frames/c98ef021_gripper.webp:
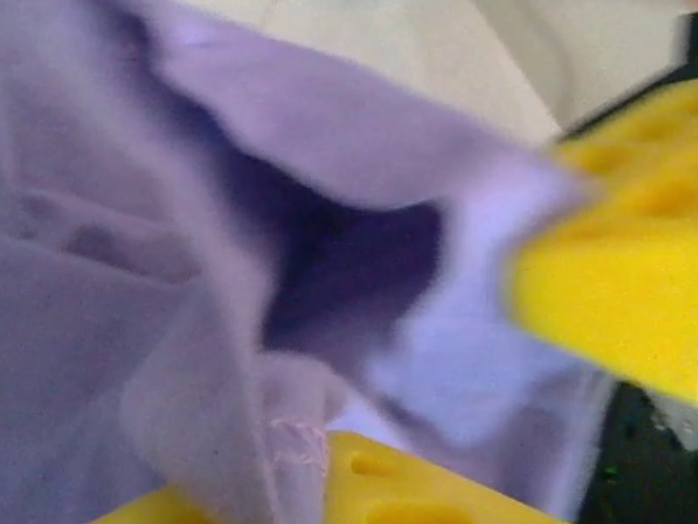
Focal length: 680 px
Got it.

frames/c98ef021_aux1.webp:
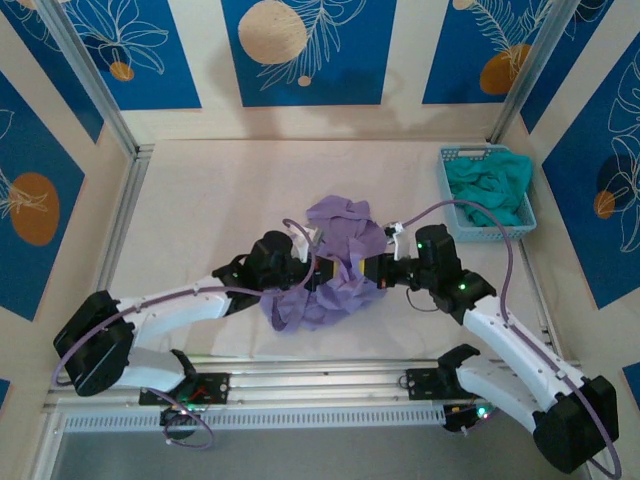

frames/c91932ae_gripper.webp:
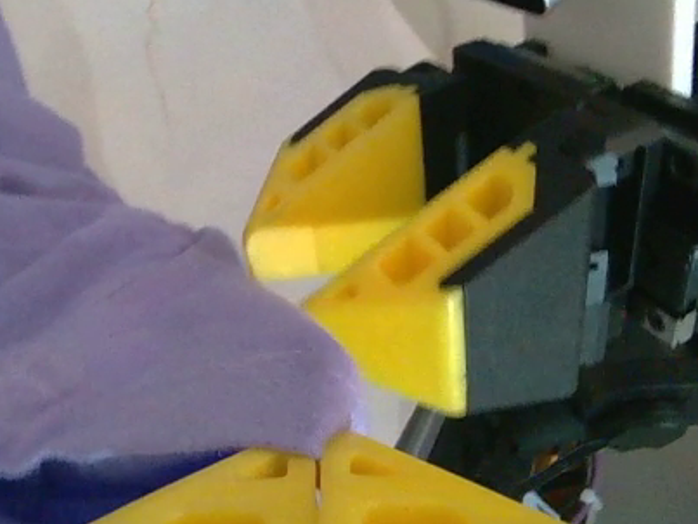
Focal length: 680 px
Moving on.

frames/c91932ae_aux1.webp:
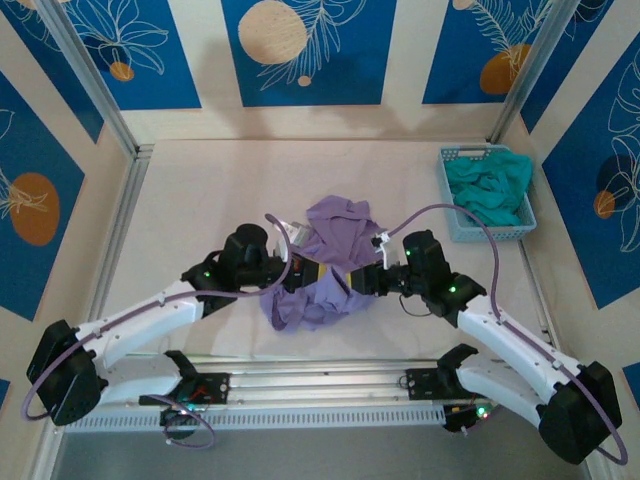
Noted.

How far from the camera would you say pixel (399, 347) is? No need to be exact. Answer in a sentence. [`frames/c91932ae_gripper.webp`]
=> Pixel (399, 347) sits about 14 cm away.
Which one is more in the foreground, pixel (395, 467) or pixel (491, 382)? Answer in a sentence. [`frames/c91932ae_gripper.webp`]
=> Pretty sure it's pixel (395, 467).
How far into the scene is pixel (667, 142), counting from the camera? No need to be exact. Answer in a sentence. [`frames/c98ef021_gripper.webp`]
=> It's 13 cm away.
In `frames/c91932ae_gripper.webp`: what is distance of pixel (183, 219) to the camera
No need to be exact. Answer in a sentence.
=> The camera is 35 cm from pixel (183, 219).
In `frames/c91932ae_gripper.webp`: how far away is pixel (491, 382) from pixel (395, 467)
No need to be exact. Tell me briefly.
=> About 7 cm, straight-line.
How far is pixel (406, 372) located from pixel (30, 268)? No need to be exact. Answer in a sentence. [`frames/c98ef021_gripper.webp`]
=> They're about 12 cm apart.
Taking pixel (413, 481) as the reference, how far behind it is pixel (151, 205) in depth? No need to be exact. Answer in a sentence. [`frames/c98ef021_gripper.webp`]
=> That's about 18 cm.
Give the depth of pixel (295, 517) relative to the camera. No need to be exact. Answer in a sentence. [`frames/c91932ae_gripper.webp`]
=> That's 7 cm.
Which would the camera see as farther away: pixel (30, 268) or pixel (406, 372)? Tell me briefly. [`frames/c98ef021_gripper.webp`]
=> Probably pixel (30, 268).
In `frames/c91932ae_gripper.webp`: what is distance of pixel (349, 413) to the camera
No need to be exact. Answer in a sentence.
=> Its depth is about 9 cm.
